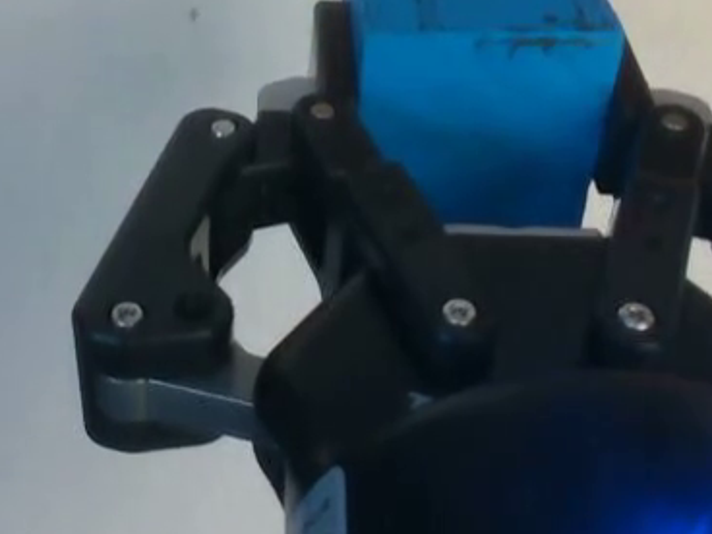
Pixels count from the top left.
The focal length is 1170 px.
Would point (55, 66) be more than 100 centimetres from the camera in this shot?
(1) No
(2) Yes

1

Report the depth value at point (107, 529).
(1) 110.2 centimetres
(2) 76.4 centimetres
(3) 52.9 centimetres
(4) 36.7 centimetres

3

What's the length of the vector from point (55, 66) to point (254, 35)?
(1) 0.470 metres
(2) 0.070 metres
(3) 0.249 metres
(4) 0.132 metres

2

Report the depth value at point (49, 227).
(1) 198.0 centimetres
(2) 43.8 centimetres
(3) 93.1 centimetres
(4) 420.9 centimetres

2

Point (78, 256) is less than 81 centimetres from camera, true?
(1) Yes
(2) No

1

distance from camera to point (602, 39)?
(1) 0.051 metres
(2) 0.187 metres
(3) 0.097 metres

2

